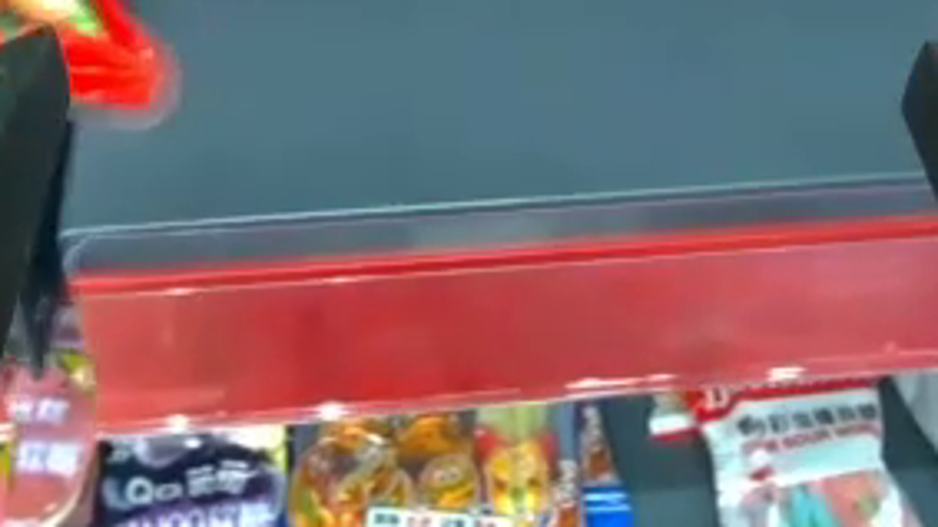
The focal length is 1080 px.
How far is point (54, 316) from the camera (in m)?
0.23
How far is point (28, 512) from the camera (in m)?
0.57
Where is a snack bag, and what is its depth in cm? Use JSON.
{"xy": [432, 495], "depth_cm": 54.0}
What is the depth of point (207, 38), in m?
0.27
